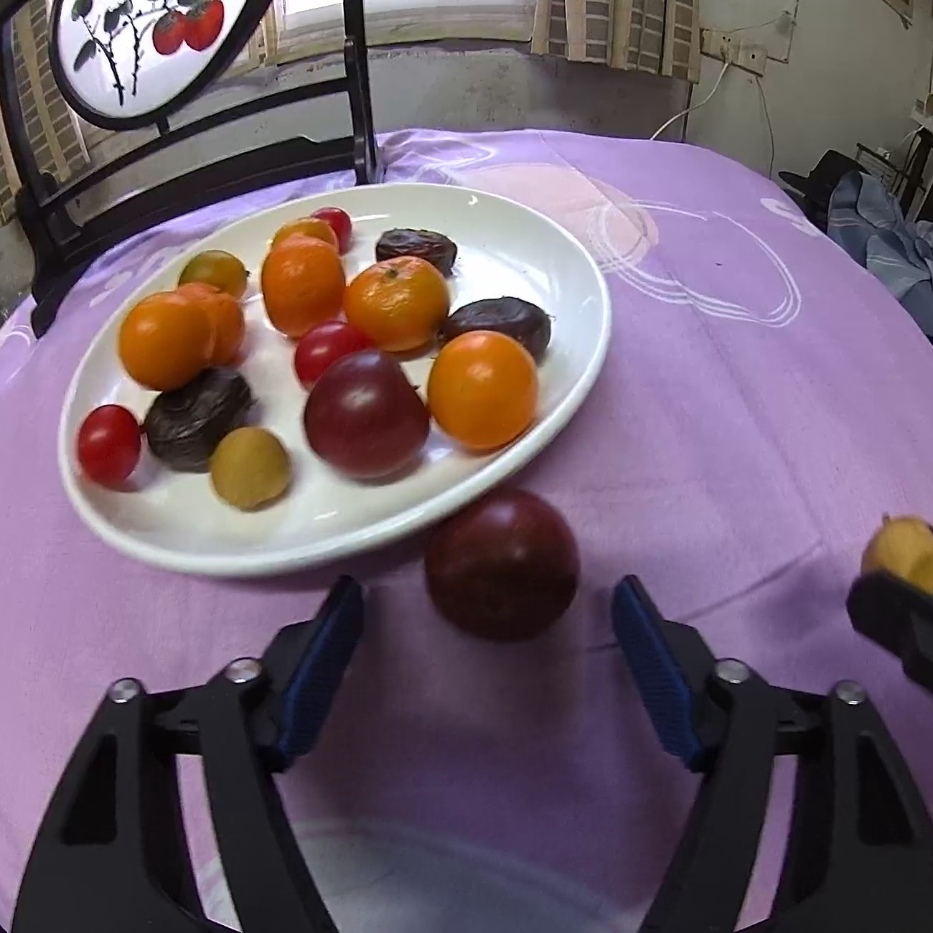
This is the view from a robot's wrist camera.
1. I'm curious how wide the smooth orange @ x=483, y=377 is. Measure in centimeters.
~3.3 centimeters
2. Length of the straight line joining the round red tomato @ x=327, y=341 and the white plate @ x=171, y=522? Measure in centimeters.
~8.6 centimeters
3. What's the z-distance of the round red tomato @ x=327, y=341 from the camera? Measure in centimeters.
~14.7 centimeters
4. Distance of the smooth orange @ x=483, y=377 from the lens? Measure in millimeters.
~123 millimeters
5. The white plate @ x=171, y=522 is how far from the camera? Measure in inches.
~4.9 inches
